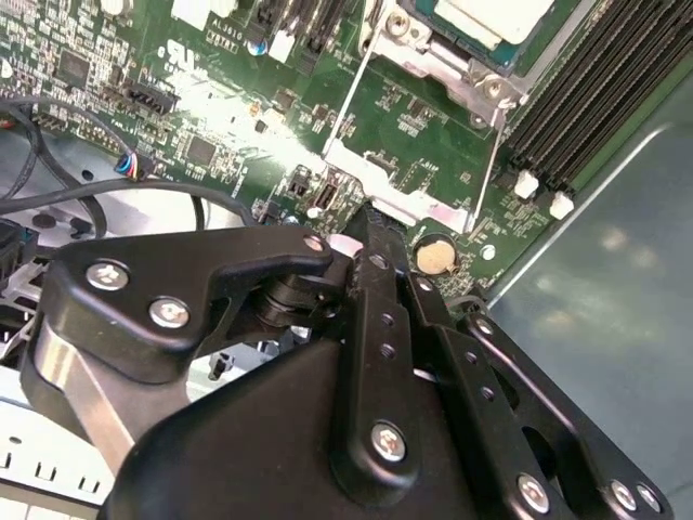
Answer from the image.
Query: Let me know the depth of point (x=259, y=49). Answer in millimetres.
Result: Around 164mm.
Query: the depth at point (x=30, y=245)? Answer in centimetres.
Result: It's 16.7cm away.
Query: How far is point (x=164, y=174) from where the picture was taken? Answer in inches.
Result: I'd say 7.9in.
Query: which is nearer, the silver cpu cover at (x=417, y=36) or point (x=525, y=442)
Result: It looks like point (x=525, y=442) is nearer.
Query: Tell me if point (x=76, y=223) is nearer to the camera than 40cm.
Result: yes
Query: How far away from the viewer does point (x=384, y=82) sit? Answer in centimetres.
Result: About 17.7cm.
